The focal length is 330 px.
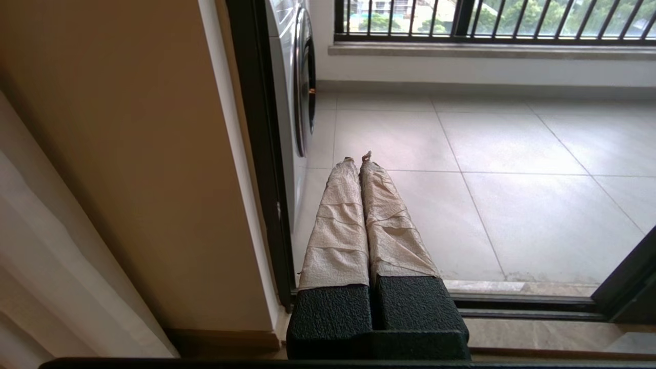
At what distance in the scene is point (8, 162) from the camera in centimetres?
47.4

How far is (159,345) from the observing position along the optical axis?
0.829 m

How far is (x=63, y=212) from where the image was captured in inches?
21.99

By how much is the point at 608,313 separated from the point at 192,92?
120.9 centimetres

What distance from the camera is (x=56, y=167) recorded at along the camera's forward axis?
0.590m

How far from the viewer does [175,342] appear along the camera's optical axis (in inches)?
38.19

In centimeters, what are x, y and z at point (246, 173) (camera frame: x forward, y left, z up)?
(63.4, 15.7, 2.7)

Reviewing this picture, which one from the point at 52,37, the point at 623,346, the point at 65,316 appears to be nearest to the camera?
the point at 52,37

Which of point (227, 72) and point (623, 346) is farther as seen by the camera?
point (623, 346)

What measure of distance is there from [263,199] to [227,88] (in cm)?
27.0

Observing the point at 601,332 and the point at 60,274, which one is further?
the point at 601,332

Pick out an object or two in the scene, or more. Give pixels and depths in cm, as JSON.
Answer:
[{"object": "curtain", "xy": [41, 266], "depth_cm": 54.6}]

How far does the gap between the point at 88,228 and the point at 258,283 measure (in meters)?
0.351

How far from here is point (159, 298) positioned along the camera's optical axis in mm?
844

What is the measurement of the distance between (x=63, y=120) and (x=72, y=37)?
0.151 m

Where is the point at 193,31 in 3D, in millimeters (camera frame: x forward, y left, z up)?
(414, 170, 195)

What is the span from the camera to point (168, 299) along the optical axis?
0.843 meters

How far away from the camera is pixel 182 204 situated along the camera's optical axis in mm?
616
